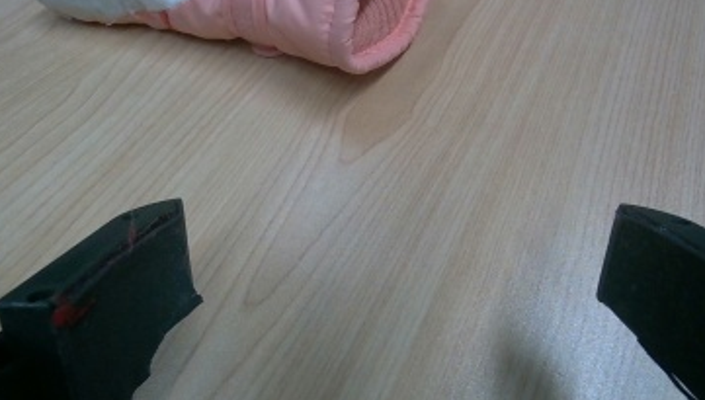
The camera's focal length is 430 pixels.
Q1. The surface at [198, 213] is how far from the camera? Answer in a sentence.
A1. In camera coordinates, the surface at [198, 213] has a depth of 144 mm.

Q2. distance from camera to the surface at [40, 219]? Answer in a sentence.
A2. From the viewpoint of this photo, the surface at [40, 219] is 147 mm away.

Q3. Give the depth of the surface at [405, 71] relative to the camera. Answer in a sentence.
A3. From the lens, the surface at [405, 71] is about 178 mm away.

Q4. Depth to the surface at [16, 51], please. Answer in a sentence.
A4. From where the picture was taken, the surface at [16, 51] is about 207 mm away.

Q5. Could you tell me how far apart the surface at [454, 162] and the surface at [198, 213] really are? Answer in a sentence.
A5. A string stretched from the surface at [454, 162] to the surface at [198, 213] would measure 90 mm.

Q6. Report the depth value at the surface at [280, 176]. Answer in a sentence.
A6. The surface at [280, 176] sits 150 mm from the camera.

